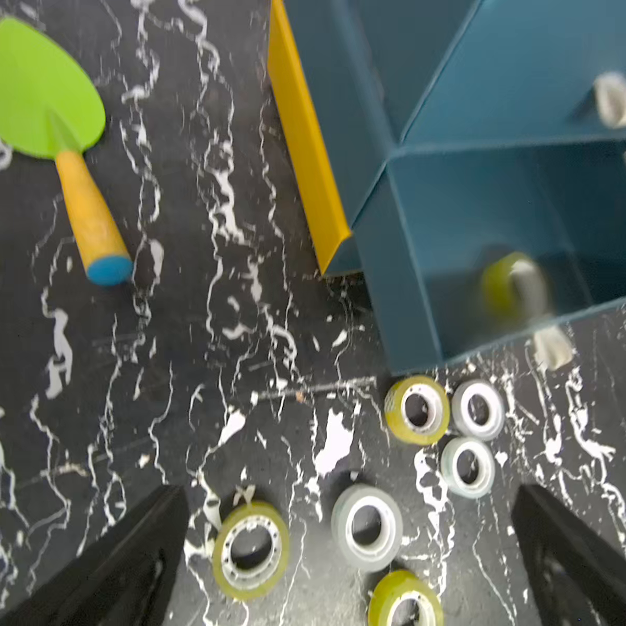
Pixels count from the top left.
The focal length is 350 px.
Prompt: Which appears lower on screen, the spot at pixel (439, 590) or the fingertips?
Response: The spot at pixel (439, 590).

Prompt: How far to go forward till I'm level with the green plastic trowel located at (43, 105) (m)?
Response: Approximately 0.231 metres.

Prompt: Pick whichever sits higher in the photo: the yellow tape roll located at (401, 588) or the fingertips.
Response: The fingertips.

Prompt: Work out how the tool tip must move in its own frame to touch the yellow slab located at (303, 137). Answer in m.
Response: Left 0.036 metres / up 0.075 metres / forward 0.219 metres.

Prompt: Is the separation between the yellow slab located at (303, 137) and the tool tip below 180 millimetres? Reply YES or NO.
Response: NO.

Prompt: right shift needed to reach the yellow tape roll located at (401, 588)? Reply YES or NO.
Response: YES.

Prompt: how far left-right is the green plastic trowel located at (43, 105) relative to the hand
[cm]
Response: Left 22.9 centimetres.

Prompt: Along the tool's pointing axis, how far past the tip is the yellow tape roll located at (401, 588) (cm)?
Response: Approximately 6.5 centimetres.

